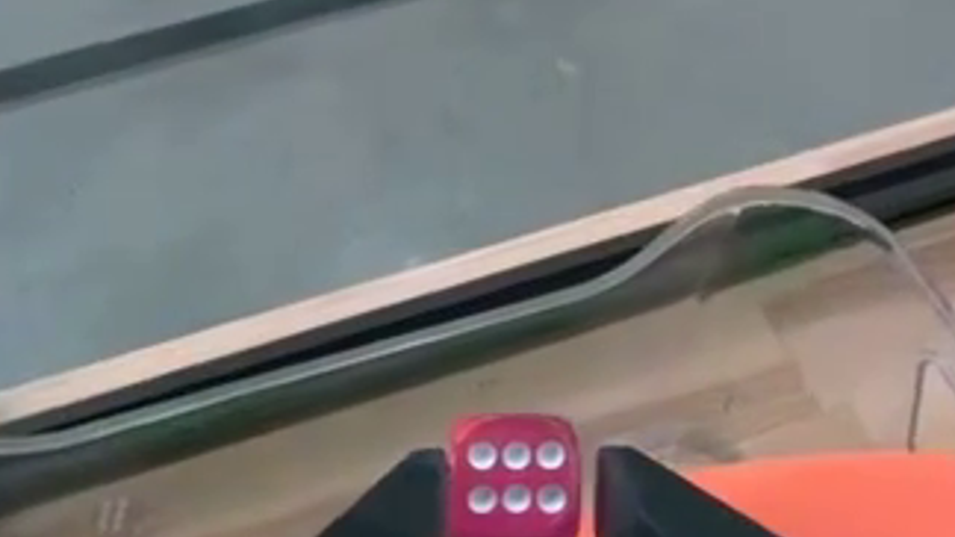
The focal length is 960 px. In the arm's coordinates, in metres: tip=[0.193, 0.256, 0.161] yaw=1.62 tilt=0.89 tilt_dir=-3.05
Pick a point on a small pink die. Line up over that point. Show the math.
Small pink die: pixel (514, 479)
Where the gripper would land: (529, 481)
Gap right in the picture ≈ -0.001 m
Gap up in the picture ≈ -0.002 m
Picture right, in the arm's axes = (cos(yaw), sin(yaw)) = (cos(1.62), sin(1.62)) = (-0.049, 0.999)
Picture up, in the arm's axes = (-sin(yaw), cos(yaw)) = (-0.999, -0.049)
Move = gap right × picture right + gap up × picture up = -0.001 × (-0.049, 0.999) + (-0.002) × (-0.999, -0.049) = (0.002, -0.001) m
Target = tip + move = (0.193, 0.256) + (0.002, -0.001) = (0.195, 0.255) m
Distance to move = √(0.002² + (-0.001)²) = 0.002 m
Lined up already (within 0.02 m)? 0.002 < 0.02, so yes
